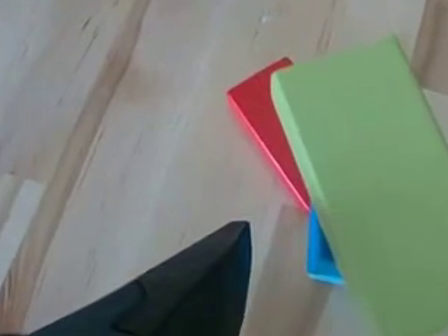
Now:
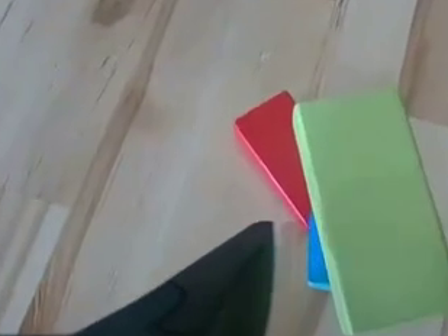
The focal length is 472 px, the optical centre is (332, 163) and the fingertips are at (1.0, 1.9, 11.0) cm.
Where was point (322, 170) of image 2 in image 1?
[312, 144]
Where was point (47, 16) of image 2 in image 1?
out of view
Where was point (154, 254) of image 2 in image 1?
[139, 235]
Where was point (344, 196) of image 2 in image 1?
[345, 176]
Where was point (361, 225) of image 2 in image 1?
[369, 210]
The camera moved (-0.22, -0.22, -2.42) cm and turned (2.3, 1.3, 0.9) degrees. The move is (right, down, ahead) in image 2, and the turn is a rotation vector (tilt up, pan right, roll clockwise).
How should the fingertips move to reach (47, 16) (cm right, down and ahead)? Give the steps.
In image 1: out of view, so can't triangulate
Depth by eye ≈ 23.8 cm
Right of the camera ≈ -14.6 cm
Down from the camera ≈ -7.5 cm
From the fingertips = (right, down, depth) − fingertips = (-14.6, -7.5, 23.8) − (1.0, 1.9, 11.0) = (-15.6, -9.4, 12.8) cm
Between the fingers? no
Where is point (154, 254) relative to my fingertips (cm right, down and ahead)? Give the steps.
In image 1: (139, 235)
Lens distortion: small
With the camera's turn undone = (139, 235) rotated by (-2.3, -1.3, -0.9) degrees = (126, 258)
Parallax in x = 126 − 154 = -28 px
Pixels from centre = 126 − 332 = -206 px
Depth = (focal length × move right − pixels from centre × move ahead) / parallax = (472 × (-0.22) − (-206) × (-2.42)) / (-28) = (-103.84 − 498.52) / (-28) = -602.36 / (-28) = 21.5 cm
Right of the camera = (x − centre x) × depth / focal length = (154 − 332) × 21.5 / 472 = -8.1 cm
Down from the camera = (y − centre y) × depth / focal length = (254 − 163) × 21.5 / 472 = 4.1 cm
From the fingertips = (right, down, depth) − fingertips = (-8.1, 4.1, 21.5) − (1.0, 1.9, 11.0) = (-9.1, 2.2, 10.5) cm
Between the fingers? no
